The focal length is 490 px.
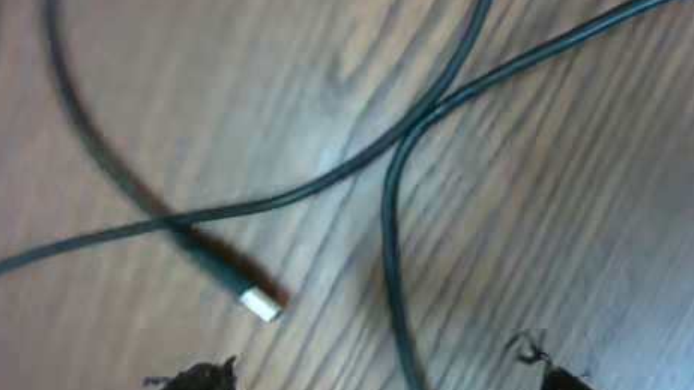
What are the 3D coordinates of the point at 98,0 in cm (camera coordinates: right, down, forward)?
(-9.1, -7.1, 18.9)

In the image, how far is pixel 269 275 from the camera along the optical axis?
0.587 feet

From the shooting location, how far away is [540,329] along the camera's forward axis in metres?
0.157

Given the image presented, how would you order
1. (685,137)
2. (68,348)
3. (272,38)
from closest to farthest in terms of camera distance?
(685,137) → (272,38) → (68,348)

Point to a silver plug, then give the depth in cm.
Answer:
[260, 305], 16.7 cm

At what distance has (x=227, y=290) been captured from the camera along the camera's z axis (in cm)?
17.0

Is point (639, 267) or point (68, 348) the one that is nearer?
point (639, 267)

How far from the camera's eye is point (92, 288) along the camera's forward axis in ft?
0.646

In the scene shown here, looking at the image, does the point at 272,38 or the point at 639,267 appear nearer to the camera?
the point at 639,267

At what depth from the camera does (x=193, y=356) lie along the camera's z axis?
0.618ft

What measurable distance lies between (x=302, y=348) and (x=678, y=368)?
0.417ft

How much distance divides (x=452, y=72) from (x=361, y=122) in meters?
0.035

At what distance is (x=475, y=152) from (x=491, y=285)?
45 mm

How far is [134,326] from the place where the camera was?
0.635 feet

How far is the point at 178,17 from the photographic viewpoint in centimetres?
18.2

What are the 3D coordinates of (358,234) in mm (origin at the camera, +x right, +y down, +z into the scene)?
(4, 14, 170)

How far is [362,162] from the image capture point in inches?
6.58

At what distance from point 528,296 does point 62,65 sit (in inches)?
7.49
